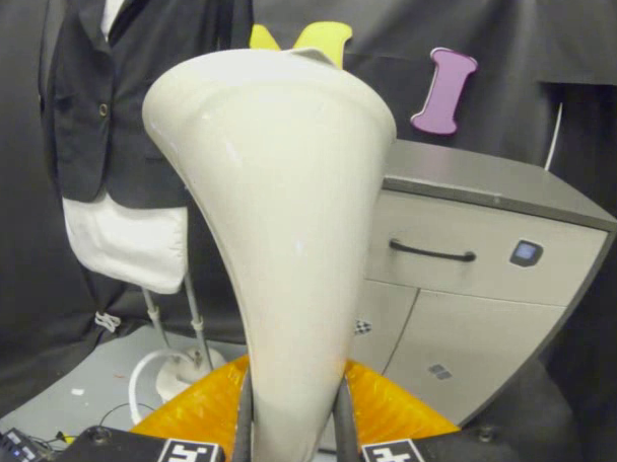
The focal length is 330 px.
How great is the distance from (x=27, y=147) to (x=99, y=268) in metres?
0.805

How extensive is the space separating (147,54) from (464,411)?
0.967 m

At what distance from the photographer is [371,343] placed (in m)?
0.488

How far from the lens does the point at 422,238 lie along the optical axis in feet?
1.296

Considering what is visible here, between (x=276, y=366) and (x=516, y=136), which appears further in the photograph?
(x=516, y=136)

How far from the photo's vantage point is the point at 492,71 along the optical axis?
697 millimetres

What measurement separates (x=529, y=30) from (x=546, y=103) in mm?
258

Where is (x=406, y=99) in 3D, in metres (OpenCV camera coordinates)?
(0.270, -0.411, 0.801)

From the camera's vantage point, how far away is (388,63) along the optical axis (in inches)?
29.79

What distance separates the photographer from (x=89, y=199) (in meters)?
0.505

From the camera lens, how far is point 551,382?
2.513ft

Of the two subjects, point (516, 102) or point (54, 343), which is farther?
point (54, 343)

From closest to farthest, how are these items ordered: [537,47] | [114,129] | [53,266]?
[114,129], [537,47], [53,266]

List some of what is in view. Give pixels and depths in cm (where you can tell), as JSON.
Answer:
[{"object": "cream-white garment steamer", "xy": [281, 194]}, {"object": "stand", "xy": [197, 323]}, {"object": "grey cabinet", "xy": [484, 264], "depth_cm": 37.8}, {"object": "black jacket", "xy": [149, 62], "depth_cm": 41.1}, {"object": "white shirt", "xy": [127, 242], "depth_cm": 53.4}]

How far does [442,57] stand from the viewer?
718mm

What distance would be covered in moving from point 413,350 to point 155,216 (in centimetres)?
49.4

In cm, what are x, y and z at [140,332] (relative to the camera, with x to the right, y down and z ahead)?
(-82.8, 58.4, 139.4)

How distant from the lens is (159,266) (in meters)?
0.547
